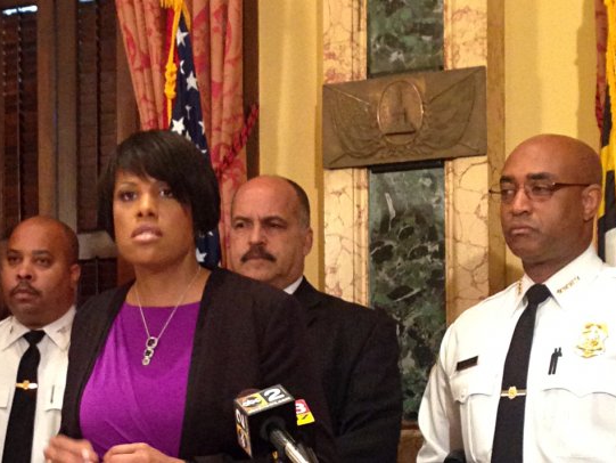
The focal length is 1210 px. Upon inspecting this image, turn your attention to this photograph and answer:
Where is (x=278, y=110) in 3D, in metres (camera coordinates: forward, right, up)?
(4.86, -0.12, 0.49)

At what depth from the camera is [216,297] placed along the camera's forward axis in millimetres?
2571

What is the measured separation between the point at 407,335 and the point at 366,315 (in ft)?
1.60

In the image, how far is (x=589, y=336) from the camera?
329 cm

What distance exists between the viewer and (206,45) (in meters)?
4.71

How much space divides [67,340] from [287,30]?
1.59 meters

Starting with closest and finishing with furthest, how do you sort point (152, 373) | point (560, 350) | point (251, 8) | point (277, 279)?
1. point (152, 373)
2. point (560, 350)
3. point (277, 279)
4. point (251, 8)

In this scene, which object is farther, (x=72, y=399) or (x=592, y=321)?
(x=592, y=321)

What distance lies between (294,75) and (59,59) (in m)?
1.09

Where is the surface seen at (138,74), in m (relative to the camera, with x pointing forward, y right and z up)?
(4.71, -0.66, 0.61)

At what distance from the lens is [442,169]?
14.3 feet

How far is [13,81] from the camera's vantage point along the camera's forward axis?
211 inches

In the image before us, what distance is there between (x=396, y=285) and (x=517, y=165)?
3.20 feet

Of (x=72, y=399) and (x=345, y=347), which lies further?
(x=345, y=347)

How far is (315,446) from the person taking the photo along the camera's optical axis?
2.45 m

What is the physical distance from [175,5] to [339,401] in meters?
1.71

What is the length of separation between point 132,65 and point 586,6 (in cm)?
173

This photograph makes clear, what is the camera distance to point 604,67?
4.11 m

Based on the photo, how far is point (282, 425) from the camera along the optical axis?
2.02 metres

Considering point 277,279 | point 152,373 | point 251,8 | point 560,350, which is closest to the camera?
point 152,373

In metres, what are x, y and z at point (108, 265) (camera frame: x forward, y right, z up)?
(5.13, -0.85, -0.14)

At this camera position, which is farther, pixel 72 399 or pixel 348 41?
pixel 348 41

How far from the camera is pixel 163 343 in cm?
254
